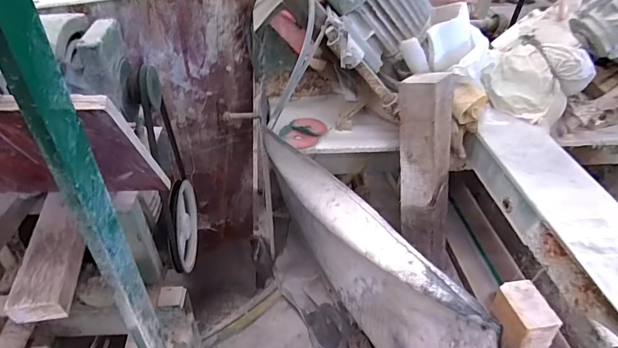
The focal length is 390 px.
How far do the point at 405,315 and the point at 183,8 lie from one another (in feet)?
2.668

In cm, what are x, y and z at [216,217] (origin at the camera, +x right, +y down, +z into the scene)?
(-34.1, 16.1, 138.5)

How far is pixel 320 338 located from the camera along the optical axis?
1.233 meters

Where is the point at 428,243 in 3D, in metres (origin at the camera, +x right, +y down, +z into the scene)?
(0.276, 0.164, 0.908)

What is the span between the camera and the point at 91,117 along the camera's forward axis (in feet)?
1.297

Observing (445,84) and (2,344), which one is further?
(445,84)

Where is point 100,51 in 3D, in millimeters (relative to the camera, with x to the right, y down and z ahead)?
(-308, -179, 565)

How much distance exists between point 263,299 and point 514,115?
0.940 meters

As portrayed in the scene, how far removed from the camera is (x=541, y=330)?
0.523m

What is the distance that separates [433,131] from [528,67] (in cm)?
28.2

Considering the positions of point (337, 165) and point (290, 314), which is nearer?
point (337, 165)

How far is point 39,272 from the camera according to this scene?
1.671 feet

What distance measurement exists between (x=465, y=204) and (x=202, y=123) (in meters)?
0.773

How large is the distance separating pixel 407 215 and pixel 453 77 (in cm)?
31.7

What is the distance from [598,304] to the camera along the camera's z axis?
53.7 cm

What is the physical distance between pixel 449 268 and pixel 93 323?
82.5 centimetres

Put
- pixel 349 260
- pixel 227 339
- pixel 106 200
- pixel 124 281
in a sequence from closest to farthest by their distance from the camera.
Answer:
pixel 106 200, pixel 124 281, pixel 349 260, pixel 227 339

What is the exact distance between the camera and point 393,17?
782mm

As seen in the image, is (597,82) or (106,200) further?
(597,82)

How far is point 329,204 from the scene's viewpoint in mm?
820

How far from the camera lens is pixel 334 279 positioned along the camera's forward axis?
97.2 cm

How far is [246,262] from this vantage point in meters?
1.440

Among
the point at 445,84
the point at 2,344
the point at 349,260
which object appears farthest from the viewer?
the point at 349,260
